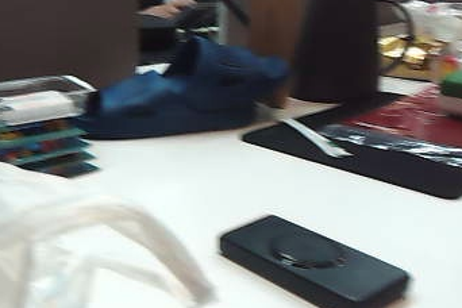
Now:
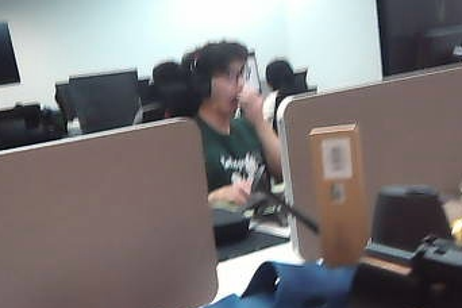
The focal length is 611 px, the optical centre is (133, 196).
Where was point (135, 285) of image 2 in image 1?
[48, 51]
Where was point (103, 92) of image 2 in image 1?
out of view
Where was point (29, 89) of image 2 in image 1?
out of view
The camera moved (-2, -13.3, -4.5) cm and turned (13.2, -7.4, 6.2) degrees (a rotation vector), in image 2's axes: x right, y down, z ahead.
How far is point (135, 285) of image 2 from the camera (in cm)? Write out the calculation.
In image 1: (48, 51)
Lens distortion: small
With the camera's turn undone = (48, 51) rotated by (-13.2, 7.4, -6.2) degrees = (122, 200)
Parallax in y = 200 - 285 = -85 px
Pixels from centre = 200 - 196 = 4 px
Depth = (focal length * move down - pixels from centre * move ahead) / parallax = (611 * (-13.3) - 4 * (-4.5)) / (-85) = (-8126.3 - (-18)) / (-85) = -8108.3 / (-85) = 95.4 cm
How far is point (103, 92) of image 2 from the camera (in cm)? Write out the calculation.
In image 1: out of view, so can't triangulate
Depth by eye ≈ 439.6 cm
